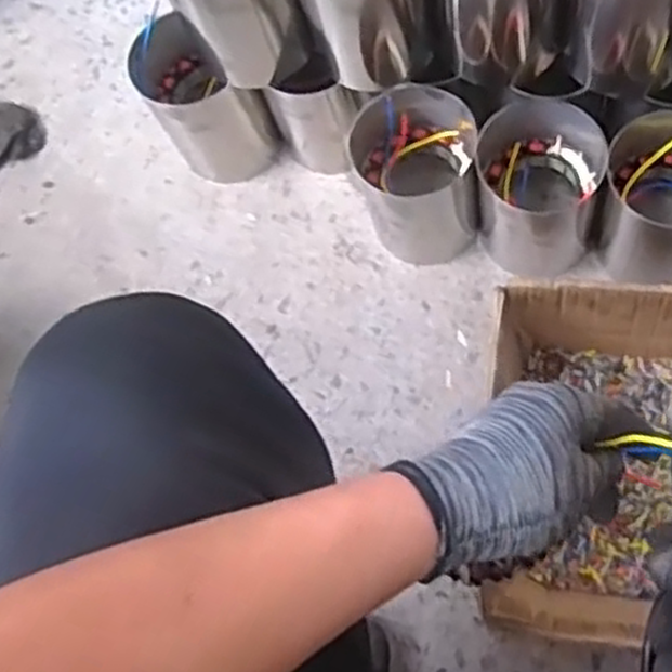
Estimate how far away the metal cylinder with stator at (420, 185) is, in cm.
88.6
